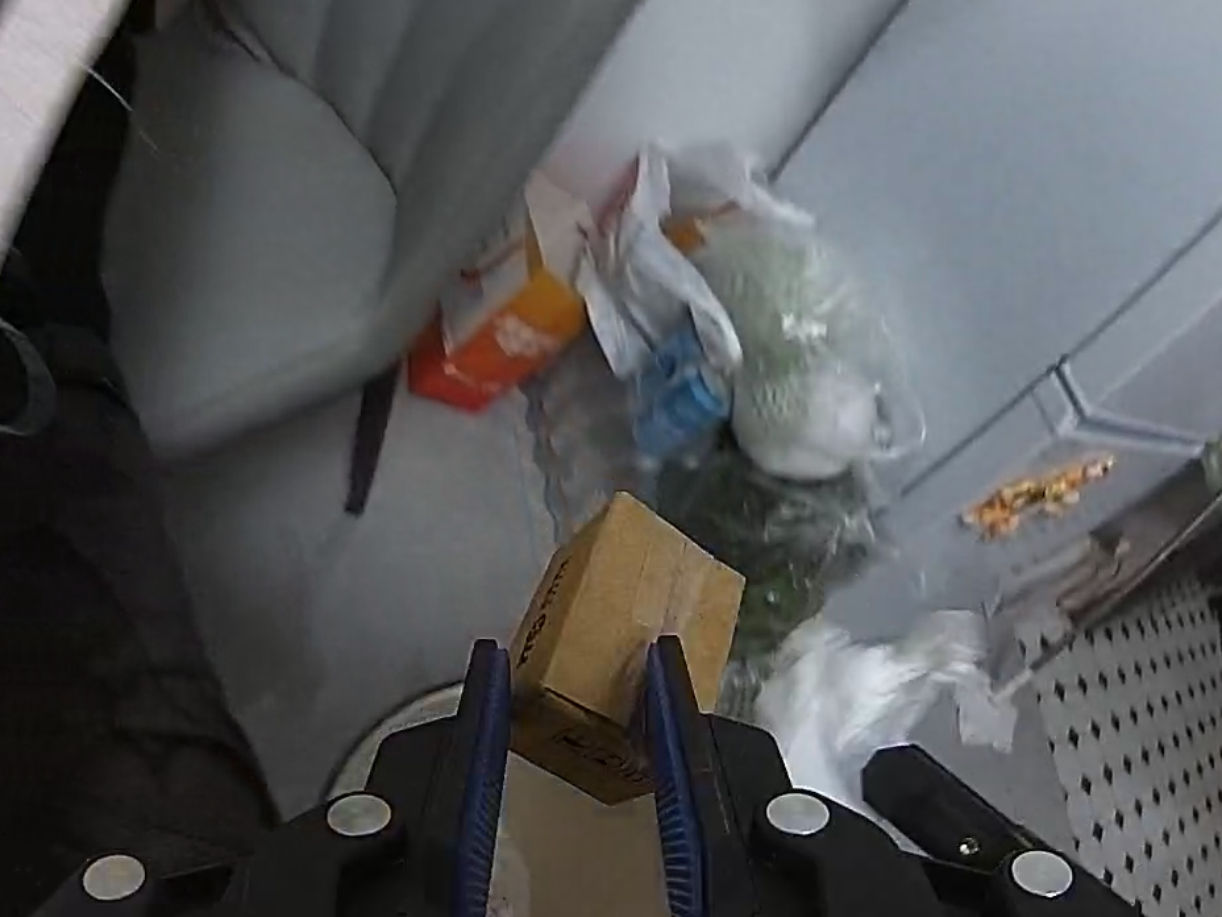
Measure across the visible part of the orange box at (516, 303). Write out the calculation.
True size: about 31.3 cm
Edges: (442, 400), (588, 211)
Apparent size = sqrt((588 - 442)^2 + (400 - 211)^2) = 239 px
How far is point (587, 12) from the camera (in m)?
0.39
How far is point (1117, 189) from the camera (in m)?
0.59
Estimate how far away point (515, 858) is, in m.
0.63
